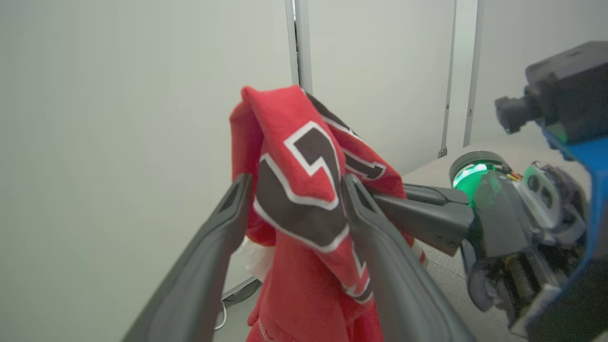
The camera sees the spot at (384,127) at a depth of 103.3 cm.
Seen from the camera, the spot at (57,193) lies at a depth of 42.7 cm.
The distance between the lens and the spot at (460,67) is 119.1 cm.
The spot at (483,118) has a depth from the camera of 112.3 cm.
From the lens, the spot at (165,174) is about 54.1 cm away.
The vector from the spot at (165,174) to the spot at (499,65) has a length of 139.7 cm.
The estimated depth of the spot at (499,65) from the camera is 101.7 cm.
